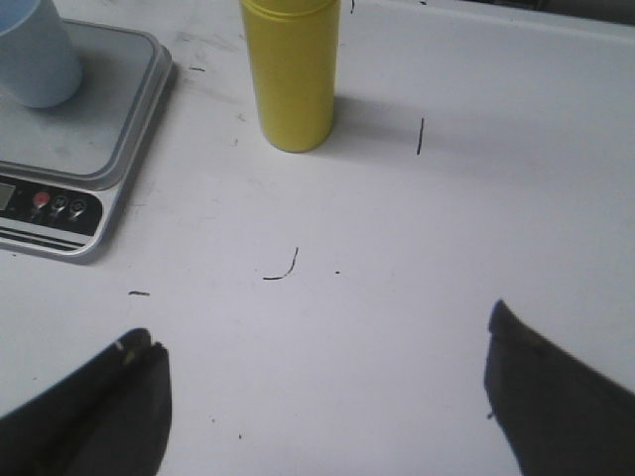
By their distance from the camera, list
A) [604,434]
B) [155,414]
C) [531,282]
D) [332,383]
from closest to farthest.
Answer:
1. [604,434]
2. [155,414]
3. [332,383]
4. [531,282]

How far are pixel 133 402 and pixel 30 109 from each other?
1.192 feet

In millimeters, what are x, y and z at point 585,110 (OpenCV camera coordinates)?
(243, -104, 441)

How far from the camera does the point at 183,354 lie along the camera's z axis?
1.142 ft

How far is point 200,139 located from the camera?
42.1cm

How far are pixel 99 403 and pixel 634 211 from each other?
436 mm

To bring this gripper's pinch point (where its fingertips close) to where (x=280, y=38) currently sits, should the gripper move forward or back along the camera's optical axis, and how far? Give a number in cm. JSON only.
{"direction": "forward", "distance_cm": 18.1}

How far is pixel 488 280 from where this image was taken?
1.231 feet

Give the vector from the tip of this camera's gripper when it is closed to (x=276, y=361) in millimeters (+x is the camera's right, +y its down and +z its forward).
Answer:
(-30, 64, 231)

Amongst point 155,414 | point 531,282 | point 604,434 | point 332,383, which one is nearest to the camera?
point 604,434

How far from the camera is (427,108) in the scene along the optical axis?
1.443ft

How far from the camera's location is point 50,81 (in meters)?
0.355

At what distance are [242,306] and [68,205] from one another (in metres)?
0.151

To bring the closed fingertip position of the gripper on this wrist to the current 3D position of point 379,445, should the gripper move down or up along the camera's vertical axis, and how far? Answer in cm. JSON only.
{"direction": "down", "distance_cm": 11.3}

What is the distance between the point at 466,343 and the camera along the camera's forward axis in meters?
0.355

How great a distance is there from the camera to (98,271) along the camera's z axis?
37.1cm

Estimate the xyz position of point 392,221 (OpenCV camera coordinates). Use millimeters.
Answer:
(63, -4, 394)

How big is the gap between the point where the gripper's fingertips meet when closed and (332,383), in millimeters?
239

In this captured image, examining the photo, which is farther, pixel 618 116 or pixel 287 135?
pixel 618 116

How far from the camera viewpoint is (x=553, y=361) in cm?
9.0

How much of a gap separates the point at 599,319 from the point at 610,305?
15mm

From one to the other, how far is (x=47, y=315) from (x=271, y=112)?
0.222m

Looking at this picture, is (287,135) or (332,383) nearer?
(332,383)

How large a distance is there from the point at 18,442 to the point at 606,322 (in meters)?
0.392

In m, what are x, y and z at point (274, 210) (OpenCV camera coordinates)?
(-0.032, -0.013, 0.395)

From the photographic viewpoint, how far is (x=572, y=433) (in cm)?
8.0

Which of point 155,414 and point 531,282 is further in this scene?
point 531,282
